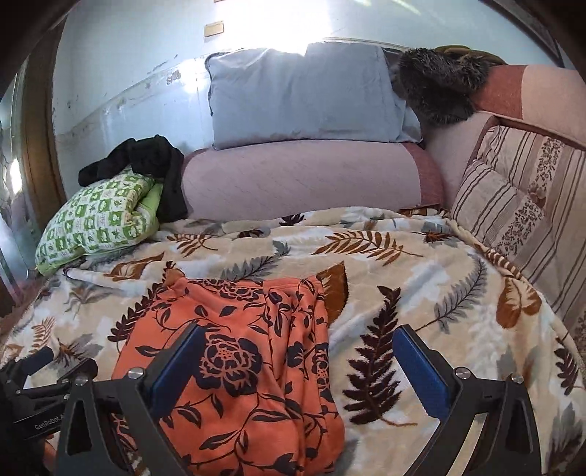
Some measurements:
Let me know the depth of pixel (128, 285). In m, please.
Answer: About 0.35 meters.
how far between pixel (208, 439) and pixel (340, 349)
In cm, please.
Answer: About 18 centimeters.
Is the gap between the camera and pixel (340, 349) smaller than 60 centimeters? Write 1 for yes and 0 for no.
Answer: 1
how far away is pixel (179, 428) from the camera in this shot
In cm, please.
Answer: About 13 centimeters.
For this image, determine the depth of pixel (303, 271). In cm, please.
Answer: About 38 centimeters.
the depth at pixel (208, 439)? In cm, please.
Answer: About 13 centimeters.
